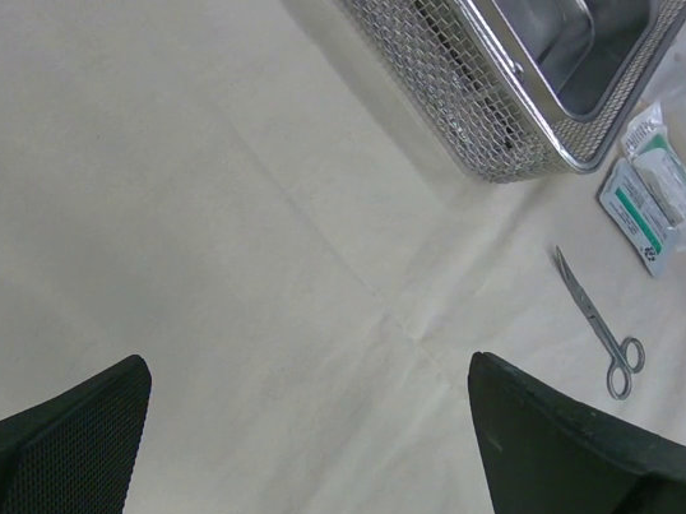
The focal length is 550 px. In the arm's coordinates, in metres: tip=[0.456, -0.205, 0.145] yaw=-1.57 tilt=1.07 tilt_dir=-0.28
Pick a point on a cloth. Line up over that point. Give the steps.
Cloth: at (91, 175)
Where the gripper would land: (192, 368)
Gap right in the image ≈ -0.049 m
Gap up in the image ≈ 0.084 m
Image right, in the arm's axes = (cos(yaw), sin(yaw)) = (cos(-1.57), sin(-1.57)) = (0.001, -1.000)
Image up, in the arm's axes = (-sin(yaw), cos(yaw)) = (1.000, 0.001)
Move = gap right * image right + gap up * image up = -0.049 * (0.001, -1.000) + 0.084 * (1.000, 0.001) = (0.084, 0.049) m
New position = tip + move = (0.456, -0.205) + (0.084, 0.049) = (0.540, -0.156) m
Distance to move = sqrt(0.084^2 + 0.049^2) = 0.097 m
Lined up already (within 0.02 m)? 0.097 >= 0.02, so no
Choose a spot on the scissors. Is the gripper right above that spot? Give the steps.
Scissors: at (616, 347)
Where the gripper would land: (192, 368)
Gap right in the image ≈ 0.326 m
Gap up in the image ≈ 0.017 m
Image right, in the arm's axes = (cos(yaw), sin(yaw)) = (cos(-1.57), sin(-1.57)) = (0.001, -1.000)
Image up, in the arm's axes = (-sin(yaw), cos(yaw)) = (1.000, 0.001)
Move = gap right * image right + gap up * image up = 0.326 * (0.001, -1.000) + 0.017 * (1.000, 0.001) = (0.017, -0.326) m
New position = tip + move = (0.456, -0.205) + (0.017, -0.326) = (0.473, -0.531) m
Distance to move = sqrt(0.017^2 + (-0.326)^2) = 0.326 m
Lined up (within 0.02 m)? 0.326 >= 0.02, so no
